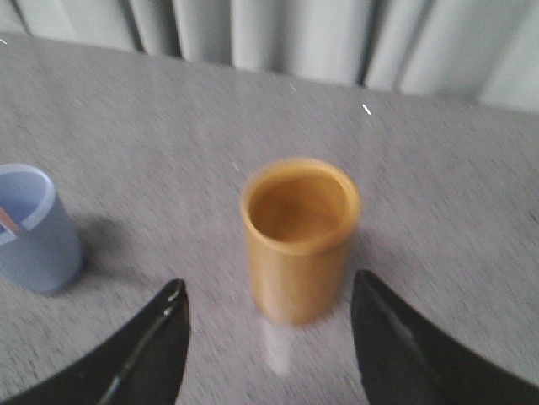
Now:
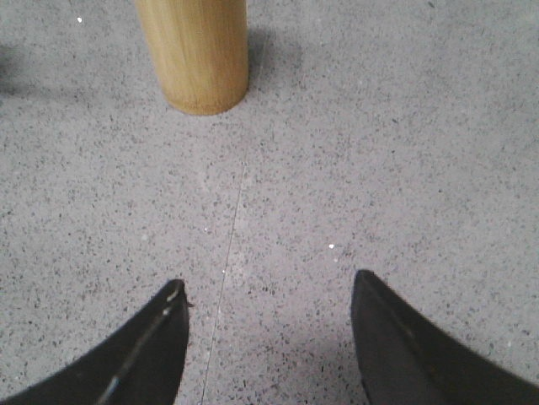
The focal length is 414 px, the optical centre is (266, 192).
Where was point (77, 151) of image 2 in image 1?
hidden
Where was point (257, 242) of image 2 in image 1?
out of view
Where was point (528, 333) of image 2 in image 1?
out of view
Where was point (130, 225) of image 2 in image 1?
out of view
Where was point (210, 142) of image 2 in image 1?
[294, 362]
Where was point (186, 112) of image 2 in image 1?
[272, 321]
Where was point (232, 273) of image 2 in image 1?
out of view
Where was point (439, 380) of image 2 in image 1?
on the gripper
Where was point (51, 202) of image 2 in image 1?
out of view
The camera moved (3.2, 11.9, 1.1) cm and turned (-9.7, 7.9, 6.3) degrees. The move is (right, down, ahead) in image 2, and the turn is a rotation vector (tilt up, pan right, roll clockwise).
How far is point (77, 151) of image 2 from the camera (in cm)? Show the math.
Match in image 1: hidden, so can't triangulate
Depth by eye: about 33.6 cm
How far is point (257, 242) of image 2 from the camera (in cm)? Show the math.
Match in image 1: out of view, so can't triangulate
Depth by eye: about 29.7 cm
